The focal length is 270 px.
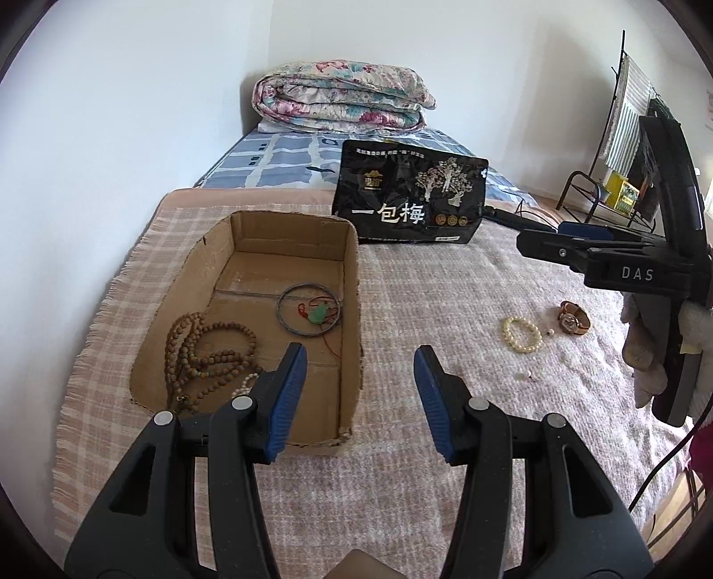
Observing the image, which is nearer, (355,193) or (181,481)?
(181,481)

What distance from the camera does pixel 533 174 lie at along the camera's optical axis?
1.698 meters

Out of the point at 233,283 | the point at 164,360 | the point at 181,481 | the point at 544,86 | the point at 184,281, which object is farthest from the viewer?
the point at 544,86

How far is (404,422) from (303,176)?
0.557m

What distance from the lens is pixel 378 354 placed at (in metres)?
0.268

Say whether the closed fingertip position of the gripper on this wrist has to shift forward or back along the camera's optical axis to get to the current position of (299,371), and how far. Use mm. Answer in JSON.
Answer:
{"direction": "back", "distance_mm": 24}

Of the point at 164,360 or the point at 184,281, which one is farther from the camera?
the point at 184,281

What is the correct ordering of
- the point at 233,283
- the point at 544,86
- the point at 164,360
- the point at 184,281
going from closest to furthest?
the point at 164,360 → the point at 184,281 → the point at 233,283 → the point at 544,86

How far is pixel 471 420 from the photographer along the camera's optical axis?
0.069m

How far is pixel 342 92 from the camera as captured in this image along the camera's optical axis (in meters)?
0.890

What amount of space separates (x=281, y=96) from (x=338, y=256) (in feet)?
2.959

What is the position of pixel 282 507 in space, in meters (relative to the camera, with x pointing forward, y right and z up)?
(0.150, -0.057, -0.172)

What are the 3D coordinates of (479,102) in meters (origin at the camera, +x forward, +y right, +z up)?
(1.330, 0.757, 1.119)

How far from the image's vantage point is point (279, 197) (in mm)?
482

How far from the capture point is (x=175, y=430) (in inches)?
2.38

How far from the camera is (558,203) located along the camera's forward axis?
5.396ft

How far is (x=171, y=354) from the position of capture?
19.6cm

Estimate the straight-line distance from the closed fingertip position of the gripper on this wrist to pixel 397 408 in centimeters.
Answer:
12.9

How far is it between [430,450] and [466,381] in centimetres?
8.2

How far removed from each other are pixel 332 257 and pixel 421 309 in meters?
0.133

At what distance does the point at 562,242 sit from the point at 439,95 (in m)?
1.631

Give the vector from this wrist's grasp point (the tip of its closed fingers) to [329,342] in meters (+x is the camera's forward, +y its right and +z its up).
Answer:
(0.136, -0.028, -0.026)

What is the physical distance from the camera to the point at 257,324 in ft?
0.884

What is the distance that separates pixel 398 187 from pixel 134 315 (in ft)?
1.269

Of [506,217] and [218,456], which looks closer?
[218,456]

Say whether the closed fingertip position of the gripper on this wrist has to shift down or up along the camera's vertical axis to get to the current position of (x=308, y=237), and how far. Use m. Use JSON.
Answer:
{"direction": "up", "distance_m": 0.090}

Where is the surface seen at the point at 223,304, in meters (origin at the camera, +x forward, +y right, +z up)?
(0.281, -0.151, -0.026)
